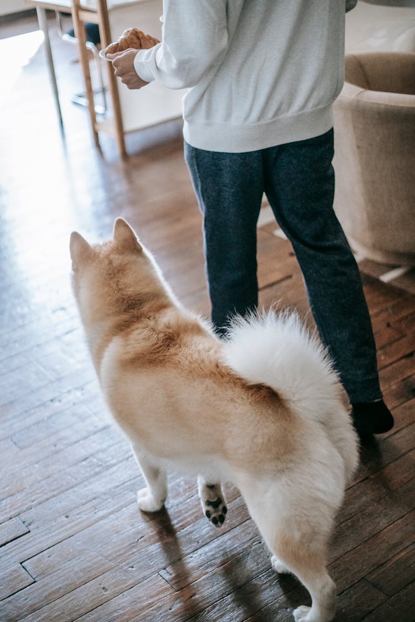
Input: How far is the croissant seen at (131,41) from me, looking through this camera?
A) 11.2 feet
B) 8.0 feet
C) 5.7 feet
D) 4.1 feet
Output: B) 8.0 feet
Input: i need the depth for the wooden table leg seen at (50,58)
A) 9.4 feet
B) 16.0 feet
Output: B) 16.0 feet
